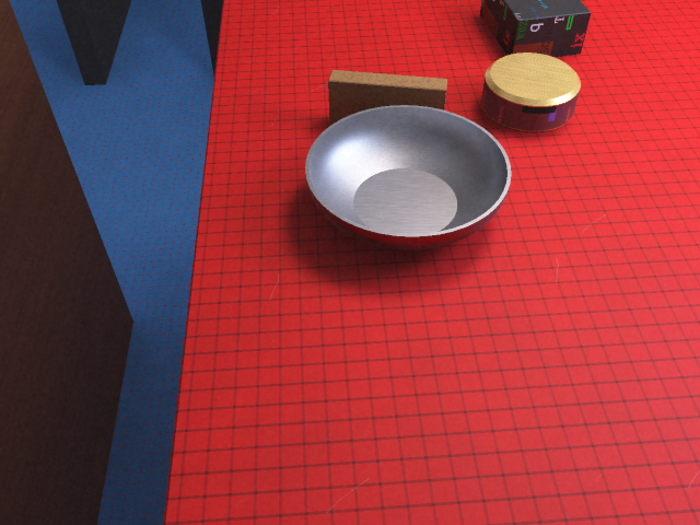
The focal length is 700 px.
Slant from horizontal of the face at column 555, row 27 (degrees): 90°
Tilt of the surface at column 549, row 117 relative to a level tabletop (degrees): 90°
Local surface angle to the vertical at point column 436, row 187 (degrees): 90°
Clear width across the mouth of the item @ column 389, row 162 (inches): 6.0 inches
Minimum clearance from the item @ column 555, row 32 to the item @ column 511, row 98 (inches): 1.4 inches
